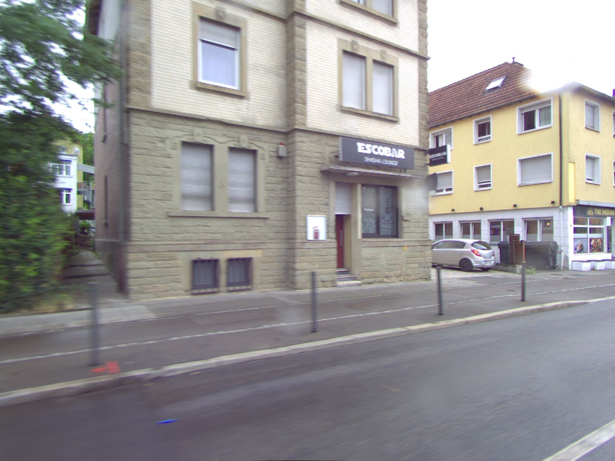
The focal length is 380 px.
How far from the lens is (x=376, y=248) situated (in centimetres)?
1256

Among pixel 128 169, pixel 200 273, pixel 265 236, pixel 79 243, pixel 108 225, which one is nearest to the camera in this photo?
pixel 128 169

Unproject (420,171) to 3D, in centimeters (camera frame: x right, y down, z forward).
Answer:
(409, -207, 1382)

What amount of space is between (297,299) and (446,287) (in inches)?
196

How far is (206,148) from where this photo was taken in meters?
10.2

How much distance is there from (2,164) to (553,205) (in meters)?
23.0

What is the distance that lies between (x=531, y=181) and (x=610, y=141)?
6.29 m

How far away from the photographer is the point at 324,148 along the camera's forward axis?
37.7 feet

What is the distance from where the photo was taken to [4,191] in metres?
7.58

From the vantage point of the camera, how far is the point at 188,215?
973 centimetres

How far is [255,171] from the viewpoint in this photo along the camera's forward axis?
1078cm

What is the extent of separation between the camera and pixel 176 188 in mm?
9562

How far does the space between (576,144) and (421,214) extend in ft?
41.0

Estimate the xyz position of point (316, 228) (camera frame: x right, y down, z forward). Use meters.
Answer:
(0.28, -0.05, 11.29)

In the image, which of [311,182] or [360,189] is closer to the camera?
[311,182]

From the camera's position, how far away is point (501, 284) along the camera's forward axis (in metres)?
12.3

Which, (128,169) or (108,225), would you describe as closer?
(128,169)

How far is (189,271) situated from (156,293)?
95 centimetres

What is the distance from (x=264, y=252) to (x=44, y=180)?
549 centimetres

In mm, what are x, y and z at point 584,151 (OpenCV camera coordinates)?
(14883, -4114, 20756)

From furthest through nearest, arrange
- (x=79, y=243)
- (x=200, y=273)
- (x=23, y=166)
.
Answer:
(x=79, y=243) → (x=200, y=273) → (x=23, y=166)

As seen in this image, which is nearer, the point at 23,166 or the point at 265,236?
the point at 23,166

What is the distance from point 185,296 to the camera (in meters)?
9.40
